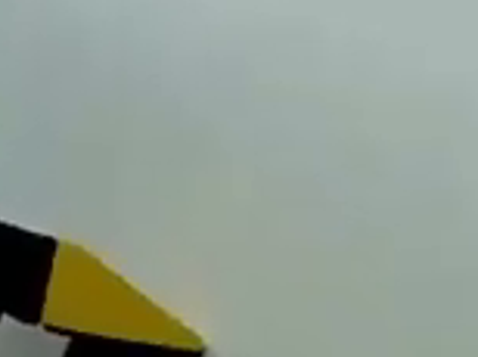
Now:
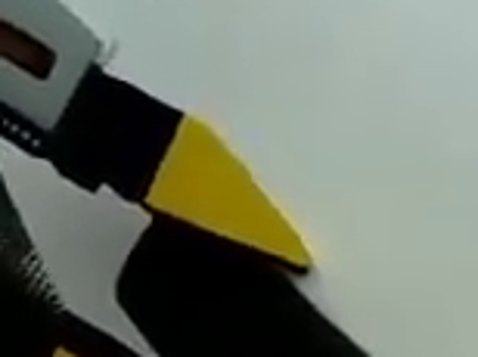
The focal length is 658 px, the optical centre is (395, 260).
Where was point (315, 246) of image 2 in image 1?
[203, 332]
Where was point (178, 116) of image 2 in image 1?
[53, 243]
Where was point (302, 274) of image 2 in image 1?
out of view
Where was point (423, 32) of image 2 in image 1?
[270, 109]
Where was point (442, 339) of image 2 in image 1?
out of view
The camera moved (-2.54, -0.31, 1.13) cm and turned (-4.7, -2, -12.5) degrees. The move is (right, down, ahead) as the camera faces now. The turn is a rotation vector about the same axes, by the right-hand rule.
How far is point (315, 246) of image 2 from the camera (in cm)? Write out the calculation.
Same point in image 1: (203, 332)
Lens distortion: too large to triangulate
Estimated depth ≈ 16.3 cm
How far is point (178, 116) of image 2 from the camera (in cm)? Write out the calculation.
Same point in image 1: (53, 243)
Lens distortion: too large to triangulate
Estimated depth ≈ 12.7 cm
